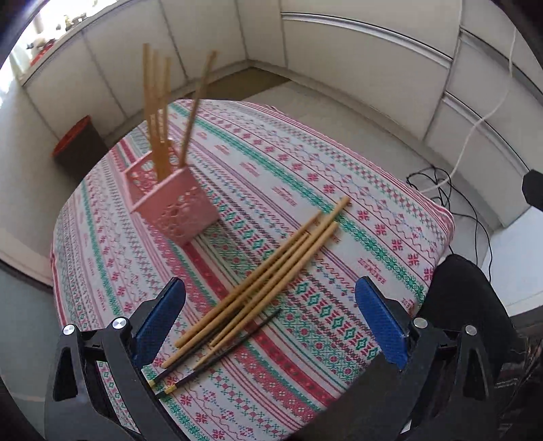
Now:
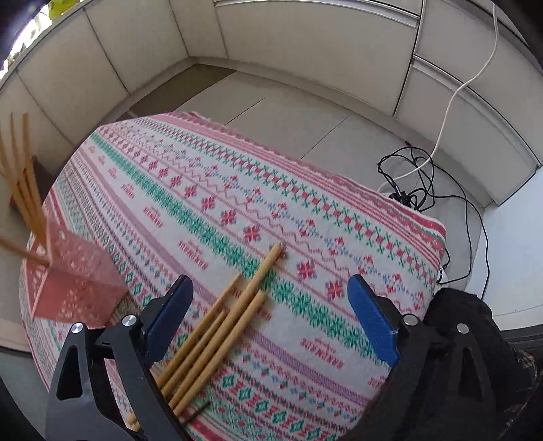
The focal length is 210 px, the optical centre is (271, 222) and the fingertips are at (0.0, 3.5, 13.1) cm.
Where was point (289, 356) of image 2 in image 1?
[349, 270]
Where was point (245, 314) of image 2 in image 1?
[322, 237]
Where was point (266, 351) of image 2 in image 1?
[334, 265]
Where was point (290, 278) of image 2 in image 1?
[353, 218]
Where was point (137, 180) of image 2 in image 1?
[232, 144]
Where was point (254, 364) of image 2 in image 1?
[324, 274]
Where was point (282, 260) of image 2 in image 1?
[348, 207]
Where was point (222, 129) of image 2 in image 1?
[301, 123]
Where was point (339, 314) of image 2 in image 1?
[383, 245]
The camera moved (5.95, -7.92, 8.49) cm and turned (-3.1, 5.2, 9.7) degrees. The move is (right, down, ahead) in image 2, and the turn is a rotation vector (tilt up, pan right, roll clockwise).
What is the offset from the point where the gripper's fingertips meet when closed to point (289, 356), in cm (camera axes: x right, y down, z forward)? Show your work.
Same point in image 1: (349, 270)
Lens distortion: too large to triangulate
Estimated depth ≈ 14.1 cm
Right of the camera ≈ 1.4 cm
Down from the camera ≈ 10.7 cm
From the fingertips = (right, down, depth) - fingertips = (1.4, 10.7, 14.1) - (0.0, 3.5, 13.1) = (1.4, 7.2, 1.0) cm
Between the fingers? no
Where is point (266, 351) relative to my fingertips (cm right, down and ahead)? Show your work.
Same point in image 1: (334, 265)
Lens distortion: too large to triangulate
Estimated depth ≈ 14.5 cm
Right of the camera ≈ -0.4 cm
Down from the camera ≈ 10.4 cm
From the fingertips = (right, down, depth) - fingertips = (-0.4, 10.4, 14.5) - (0.0, 3.5, 13.1) = (-0.4, 6.9, 1.4) cm
Between the fingers? no
